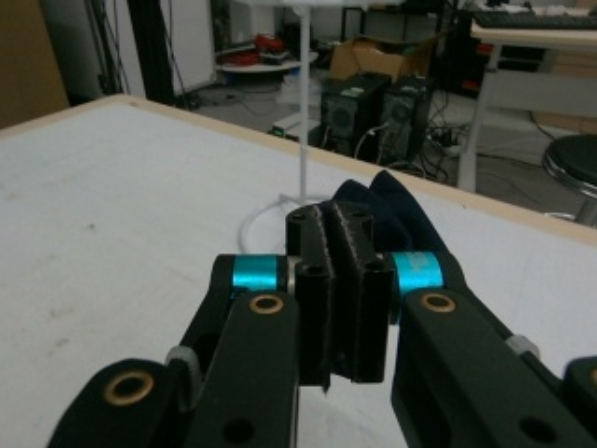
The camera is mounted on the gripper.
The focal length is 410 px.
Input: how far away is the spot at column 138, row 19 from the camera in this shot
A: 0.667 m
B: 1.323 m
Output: B
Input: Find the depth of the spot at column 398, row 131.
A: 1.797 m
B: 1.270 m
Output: A
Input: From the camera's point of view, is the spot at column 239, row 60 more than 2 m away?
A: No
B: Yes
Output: B
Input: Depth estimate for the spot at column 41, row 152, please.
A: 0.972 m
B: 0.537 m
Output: B
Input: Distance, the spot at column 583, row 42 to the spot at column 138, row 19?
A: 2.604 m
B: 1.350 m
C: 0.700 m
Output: B
